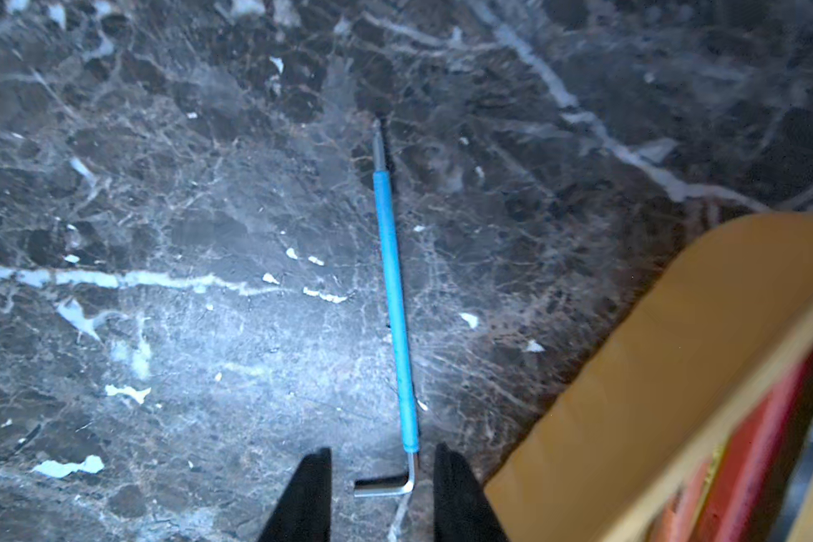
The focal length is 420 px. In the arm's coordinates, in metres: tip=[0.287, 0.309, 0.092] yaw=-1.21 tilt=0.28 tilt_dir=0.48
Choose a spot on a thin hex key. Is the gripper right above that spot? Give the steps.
Thin hex key: pixel (393, 298)
Spot straight below the gripper: (385, 323)
Error right in the image ≈ 0.004 m
Error up in the image ≈ 0.009 m
Image right, in the arm's axes = (cos(yaw), sin(yaw)) = (cos(-1.21), sin(-1.21)) = (0.353, -0.936)
Image up, in the arm's axes = (-sin(yaw), cos(yaw)) = (0.936, 0.353)
Move = error right * image right + error up * image up = 0.004 * (0.353, -0.936) + 0.009 * (0.936, 0.353) = (0.010, -0.001) m
New position = tip + move = (0.287, 0.309) + (0.010, -0.001) = (0.297, 0.308) m
Distance to move = sqrt(0.010^2 + (-0.001)^2) = 0.010 m
Lined up (within 0.02 m)? 0.010 < 0.02, so yes
